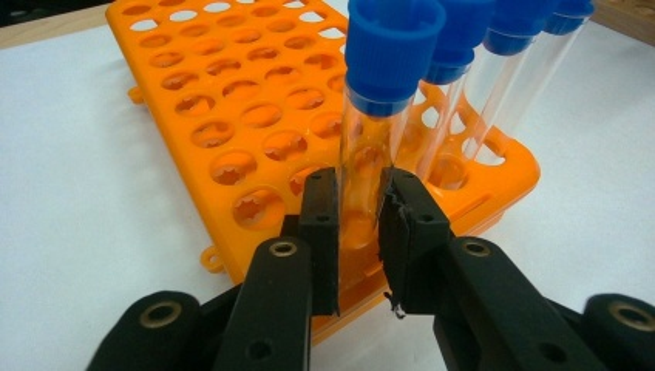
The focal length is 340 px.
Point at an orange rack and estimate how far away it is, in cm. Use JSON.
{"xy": [237, 65], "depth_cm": 17.8}
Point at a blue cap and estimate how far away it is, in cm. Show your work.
Position in the image: (394, 27)
Edges: (346, 57), (430, 57)
Span in pixels = 430 - 346 = 84 px
True span: about 1.3 cm
Depth = focal length * true span / span in pixels = 340 * 1.3 / 84 = 5.3 cm
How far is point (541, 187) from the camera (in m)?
0.186
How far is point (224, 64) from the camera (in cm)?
17.9
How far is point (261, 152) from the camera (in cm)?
13.6
